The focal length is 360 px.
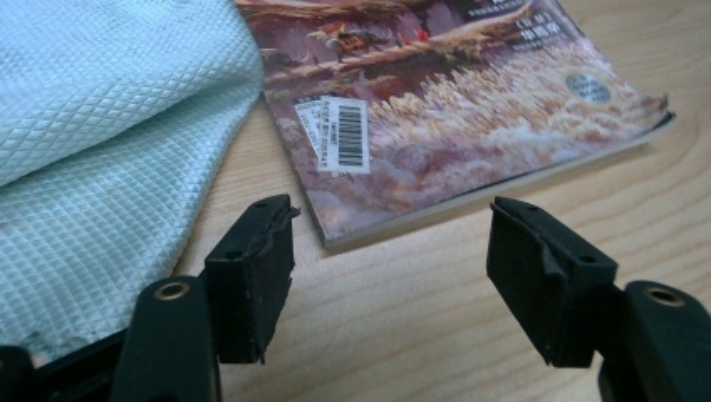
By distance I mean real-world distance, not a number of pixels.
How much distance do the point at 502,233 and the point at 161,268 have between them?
95 mm

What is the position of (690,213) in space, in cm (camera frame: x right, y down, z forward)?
(15.1, 0.6, 16.2)

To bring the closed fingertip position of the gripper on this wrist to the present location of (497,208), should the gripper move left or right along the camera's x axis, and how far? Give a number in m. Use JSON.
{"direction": "right", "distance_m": 0.026}

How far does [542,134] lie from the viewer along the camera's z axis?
16.8 centimetres

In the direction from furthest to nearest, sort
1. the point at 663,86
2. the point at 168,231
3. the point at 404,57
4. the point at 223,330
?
the point at 663,86
the point at 404,57
the point at 168,231
the point at 223,330

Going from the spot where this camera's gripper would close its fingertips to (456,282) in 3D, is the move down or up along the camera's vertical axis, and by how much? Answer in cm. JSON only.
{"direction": "down", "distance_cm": 2.2}

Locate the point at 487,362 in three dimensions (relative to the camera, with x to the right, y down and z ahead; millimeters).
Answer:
(42, 51, 113)

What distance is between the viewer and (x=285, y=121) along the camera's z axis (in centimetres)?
14.7

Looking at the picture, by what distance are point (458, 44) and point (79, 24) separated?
17.8 cm

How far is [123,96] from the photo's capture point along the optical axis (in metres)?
0.12

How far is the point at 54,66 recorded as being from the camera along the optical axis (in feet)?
0.44

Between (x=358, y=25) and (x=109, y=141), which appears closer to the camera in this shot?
(x=109, y=141)

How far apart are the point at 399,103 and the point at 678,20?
262mm

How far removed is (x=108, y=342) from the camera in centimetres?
6.1

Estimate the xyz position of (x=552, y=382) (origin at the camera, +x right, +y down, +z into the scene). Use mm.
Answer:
(62, 57, 113)

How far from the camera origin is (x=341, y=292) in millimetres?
117

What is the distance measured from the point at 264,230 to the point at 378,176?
68 mm

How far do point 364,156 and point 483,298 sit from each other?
68mm

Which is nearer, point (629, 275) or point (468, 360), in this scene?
point (468, 360)

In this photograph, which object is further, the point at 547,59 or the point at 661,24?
the point at 661,24

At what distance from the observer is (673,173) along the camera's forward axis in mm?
176

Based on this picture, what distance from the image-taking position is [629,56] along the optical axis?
23.0 centimetres

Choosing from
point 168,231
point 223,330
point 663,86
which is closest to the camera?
point 223,330

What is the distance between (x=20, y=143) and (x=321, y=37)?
0.13 m

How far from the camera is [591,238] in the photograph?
0.15 metres

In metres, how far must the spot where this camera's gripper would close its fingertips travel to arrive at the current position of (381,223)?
0.02

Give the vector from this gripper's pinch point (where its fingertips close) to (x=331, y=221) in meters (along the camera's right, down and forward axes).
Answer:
(-0.019, 0.001, 0.012)
